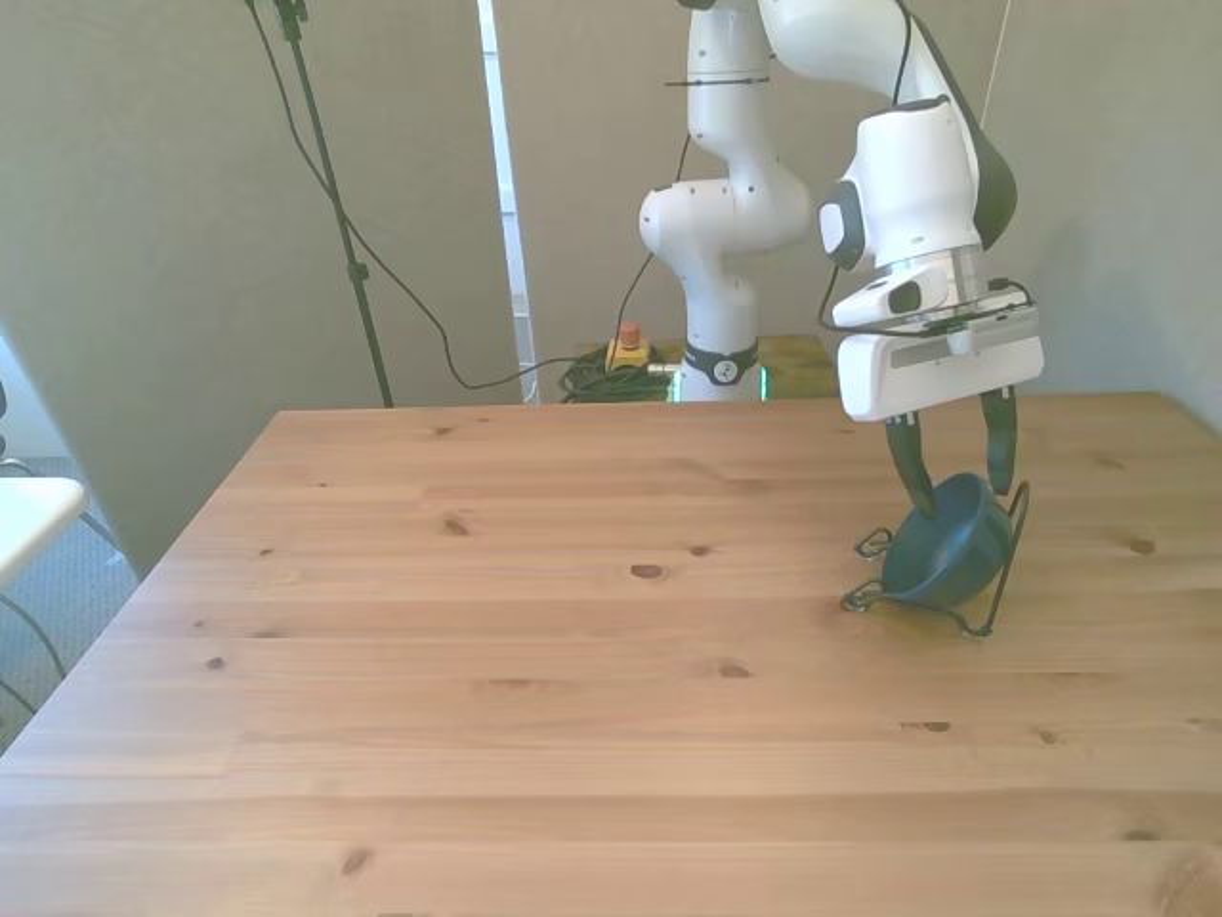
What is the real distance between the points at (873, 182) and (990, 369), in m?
0.19
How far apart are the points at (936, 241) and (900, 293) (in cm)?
5.3
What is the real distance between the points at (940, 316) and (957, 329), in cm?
2.6
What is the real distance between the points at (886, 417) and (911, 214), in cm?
16.7
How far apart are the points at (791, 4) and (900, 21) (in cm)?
10.6
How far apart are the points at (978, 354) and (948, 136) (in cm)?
18.1
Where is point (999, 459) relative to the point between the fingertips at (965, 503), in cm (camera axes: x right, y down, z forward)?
3.3, -3.9, 0.3
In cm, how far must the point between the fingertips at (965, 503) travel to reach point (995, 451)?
5.6
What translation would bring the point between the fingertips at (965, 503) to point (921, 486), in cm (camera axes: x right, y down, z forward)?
-5.1, -1.6, -2.8
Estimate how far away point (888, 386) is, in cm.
62.2
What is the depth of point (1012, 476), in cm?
67.8
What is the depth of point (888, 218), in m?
0.63
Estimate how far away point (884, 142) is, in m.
0.61
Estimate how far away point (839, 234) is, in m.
0.69
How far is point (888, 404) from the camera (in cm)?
62.3
